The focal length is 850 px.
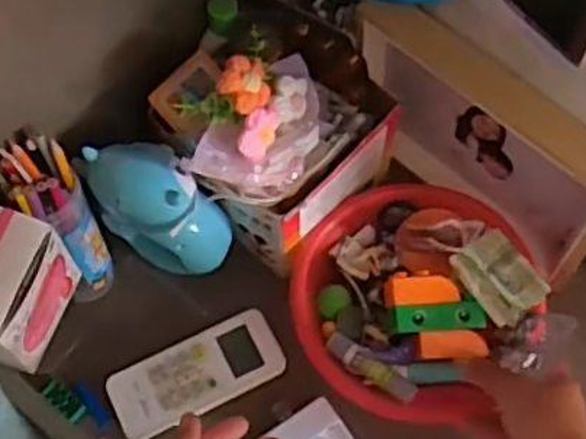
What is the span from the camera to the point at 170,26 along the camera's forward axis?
0.61 m

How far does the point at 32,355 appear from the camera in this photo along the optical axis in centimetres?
54.0

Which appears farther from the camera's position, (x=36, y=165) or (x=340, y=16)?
(x=340, y=16)

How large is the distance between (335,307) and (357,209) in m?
0.08

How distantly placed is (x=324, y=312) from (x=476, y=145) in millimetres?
167

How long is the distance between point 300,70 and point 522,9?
14.3cm

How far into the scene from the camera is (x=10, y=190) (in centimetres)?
52.1

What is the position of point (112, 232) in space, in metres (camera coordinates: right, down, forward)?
(-0.141, 0.010, 0.658)

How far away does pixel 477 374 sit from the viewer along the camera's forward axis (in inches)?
21.87

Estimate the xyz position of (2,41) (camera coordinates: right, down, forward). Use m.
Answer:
(-0.171, -0.105, 0.492)

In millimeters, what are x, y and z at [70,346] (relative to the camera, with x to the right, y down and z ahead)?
(-171, 98, 644)

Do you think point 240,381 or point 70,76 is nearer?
point 70,76

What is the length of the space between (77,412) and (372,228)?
0.26 meters

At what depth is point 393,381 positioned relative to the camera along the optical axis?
23.54 inches

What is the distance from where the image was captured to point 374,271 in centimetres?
62.3

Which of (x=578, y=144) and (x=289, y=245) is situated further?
(x=289, y=245)

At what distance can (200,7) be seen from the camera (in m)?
0.63

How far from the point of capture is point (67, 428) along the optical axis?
1.950ft

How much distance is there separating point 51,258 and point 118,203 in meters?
0.06

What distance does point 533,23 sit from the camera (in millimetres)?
524

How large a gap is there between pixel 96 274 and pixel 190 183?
0.12 m
